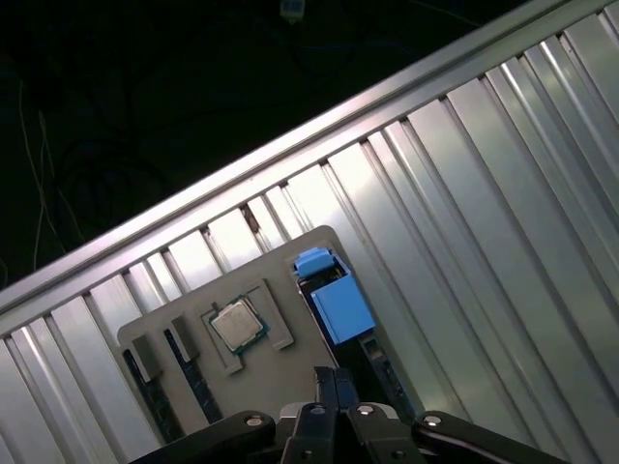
the processor chip est. width: 33mm.
the processor chip depth: 311mm.
